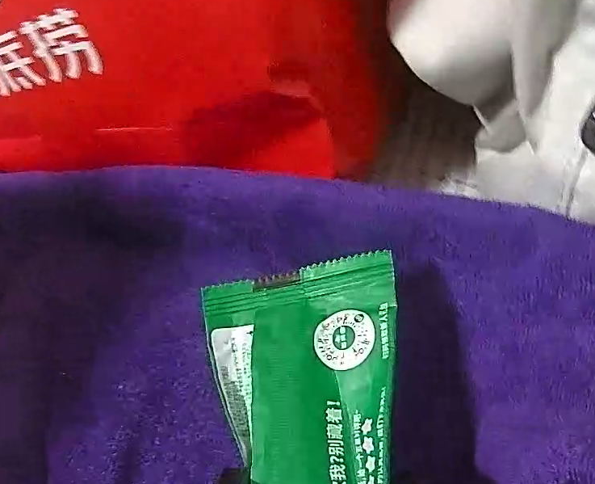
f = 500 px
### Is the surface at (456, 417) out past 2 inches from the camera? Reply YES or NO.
YES

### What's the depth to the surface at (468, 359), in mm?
126 millimetres

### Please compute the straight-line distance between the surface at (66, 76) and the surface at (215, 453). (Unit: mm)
135 millimetres

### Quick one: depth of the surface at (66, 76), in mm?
154 millimetres

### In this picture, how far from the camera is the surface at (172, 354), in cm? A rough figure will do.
16 centimetres

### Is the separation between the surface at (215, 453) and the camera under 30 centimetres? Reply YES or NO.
YES

